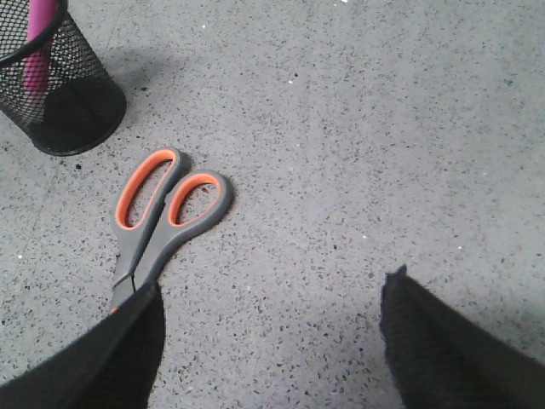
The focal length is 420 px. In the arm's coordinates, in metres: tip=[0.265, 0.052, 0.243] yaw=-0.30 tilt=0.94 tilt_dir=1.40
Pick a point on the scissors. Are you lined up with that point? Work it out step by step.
Scissors: pixel (148, 243)
Going straight down, the gripper lands at: (323, 379)
Error right in the image ≈ -0.103 m
Error up in the image ≈ 0.085 m
Image right, in the arm's axes = (cos(yaw), sin(yaw)) = (cos(-0.30), sin(-0.30)) = (0.955, -0.296)
Image up, in the arm's axes = (-sin(yaw), cos(yaw)) = (0.296, 0.955)
Move = error right * image right + error up * image up = -0.103 * (0.955, -0.296) + 0.085 * (0.296, 0.955) = (-0.073, 0.112) m
Target = tip + move = (0.265, 0.052) + (-0.073, 0.112) = (0.192, 0.164) m
Distance to move = sqrt((-0.073)^2 + 0.112^2) = 0.134 m
Lined up (within 0.02 m)? 0.134 >= 0.02, so no
